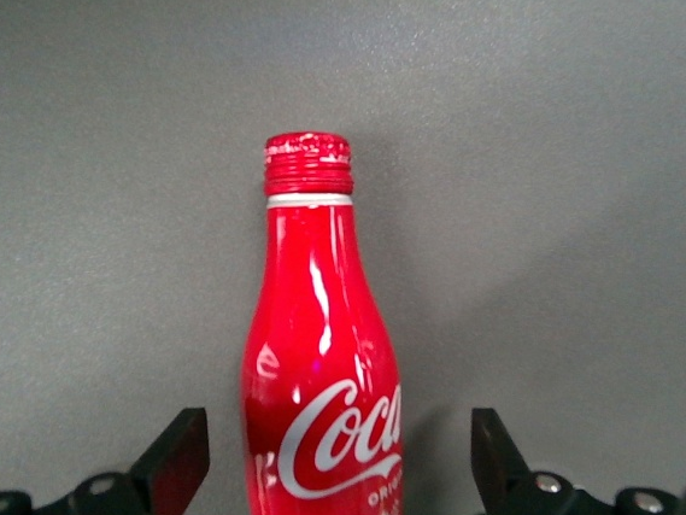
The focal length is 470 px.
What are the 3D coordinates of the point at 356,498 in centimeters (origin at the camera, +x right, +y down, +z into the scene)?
(0.4, 6.8, 13.0)

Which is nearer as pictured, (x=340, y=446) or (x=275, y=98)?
(x=340, y=446)

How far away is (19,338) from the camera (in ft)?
0.573

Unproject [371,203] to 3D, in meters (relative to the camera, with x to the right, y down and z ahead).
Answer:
(0.011, -0.020, 0.175)

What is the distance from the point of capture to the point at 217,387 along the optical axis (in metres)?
0.177

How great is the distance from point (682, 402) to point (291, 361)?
165mm

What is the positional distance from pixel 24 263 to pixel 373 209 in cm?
12.9

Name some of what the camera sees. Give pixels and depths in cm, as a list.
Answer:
- bottle (320, 332): 13.2 cm

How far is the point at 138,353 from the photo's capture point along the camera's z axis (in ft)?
0.577

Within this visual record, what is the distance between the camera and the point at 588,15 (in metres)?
0.173

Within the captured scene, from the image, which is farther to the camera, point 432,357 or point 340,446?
point 432,357

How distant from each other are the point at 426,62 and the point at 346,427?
0.433 feet

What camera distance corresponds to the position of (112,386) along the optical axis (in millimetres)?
176

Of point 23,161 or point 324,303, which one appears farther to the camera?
point 23,161

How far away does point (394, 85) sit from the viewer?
6.81 inches

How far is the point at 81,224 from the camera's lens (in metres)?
0.173

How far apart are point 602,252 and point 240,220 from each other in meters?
0.141

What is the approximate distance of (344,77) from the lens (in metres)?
0.172
